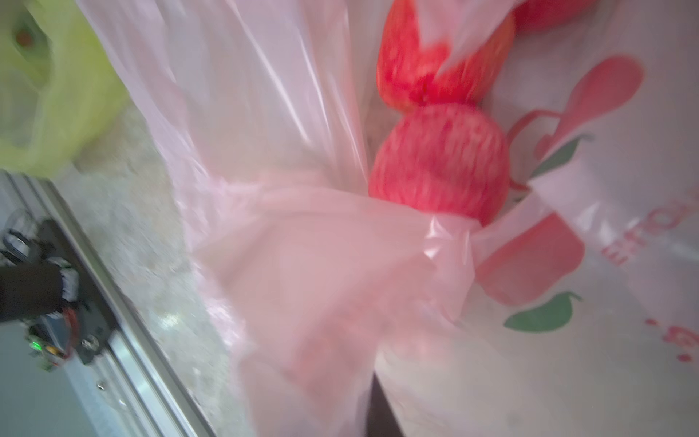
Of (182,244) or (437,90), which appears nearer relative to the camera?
(437,90)

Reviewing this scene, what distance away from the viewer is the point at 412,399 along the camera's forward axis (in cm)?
18.6

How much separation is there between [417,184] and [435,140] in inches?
0.85

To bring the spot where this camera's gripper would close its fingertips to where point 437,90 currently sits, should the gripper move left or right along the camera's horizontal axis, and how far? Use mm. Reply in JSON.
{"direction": "right", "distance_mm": 50}

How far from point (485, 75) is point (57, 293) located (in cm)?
48.8

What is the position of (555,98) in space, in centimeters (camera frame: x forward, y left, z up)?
(15.8, -13.9, 7.8)

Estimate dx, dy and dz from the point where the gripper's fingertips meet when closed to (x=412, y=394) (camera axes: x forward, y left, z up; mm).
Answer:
(91, -54, -68)

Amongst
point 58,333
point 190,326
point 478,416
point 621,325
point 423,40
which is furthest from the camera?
point 58,333

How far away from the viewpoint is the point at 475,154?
4.67 inches

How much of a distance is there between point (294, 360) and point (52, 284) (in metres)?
0.349

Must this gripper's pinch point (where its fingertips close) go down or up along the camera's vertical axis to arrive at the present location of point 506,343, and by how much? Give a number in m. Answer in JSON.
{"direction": "down", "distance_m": 0.022}

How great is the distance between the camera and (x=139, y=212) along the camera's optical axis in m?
0.301

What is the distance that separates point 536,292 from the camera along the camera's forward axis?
6.34 inches

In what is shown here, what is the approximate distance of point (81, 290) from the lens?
1.039 ft

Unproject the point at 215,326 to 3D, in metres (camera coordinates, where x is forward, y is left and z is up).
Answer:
(0.249, 0.126, -0.093)

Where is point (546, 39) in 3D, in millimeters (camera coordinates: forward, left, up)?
(160, -134, 114)

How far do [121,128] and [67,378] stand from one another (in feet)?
1.078

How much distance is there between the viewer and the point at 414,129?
0.127 meters

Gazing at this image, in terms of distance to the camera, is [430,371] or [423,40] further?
[430,371]

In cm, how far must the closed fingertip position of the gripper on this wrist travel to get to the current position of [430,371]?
12.1

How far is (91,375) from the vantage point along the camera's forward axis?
12.57 inches

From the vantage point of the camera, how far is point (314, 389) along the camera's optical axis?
0.160m

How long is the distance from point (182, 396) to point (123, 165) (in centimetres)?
27.2

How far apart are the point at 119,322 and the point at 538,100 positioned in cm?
46.8

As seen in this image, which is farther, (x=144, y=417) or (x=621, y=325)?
(x=144, y=417)

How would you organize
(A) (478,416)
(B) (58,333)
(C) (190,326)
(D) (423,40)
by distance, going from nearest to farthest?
(D) (423,40)
(A) (478,416)
(C) (190,326)
(B) (58,333)

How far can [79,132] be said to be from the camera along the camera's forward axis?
29.3cm
